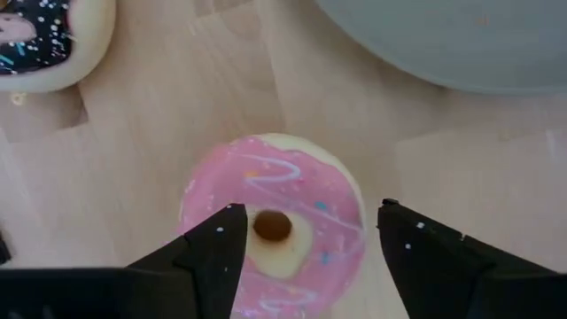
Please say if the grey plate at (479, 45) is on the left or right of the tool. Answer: Right.
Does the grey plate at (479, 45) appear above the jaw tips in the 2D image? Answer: Yes.
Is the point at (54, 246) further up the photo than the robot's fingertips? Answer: No.
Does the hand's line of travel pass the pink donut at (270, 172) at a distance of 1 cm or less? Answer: No.
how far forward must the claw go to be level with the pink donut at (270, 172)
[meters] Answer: 0.006 m.
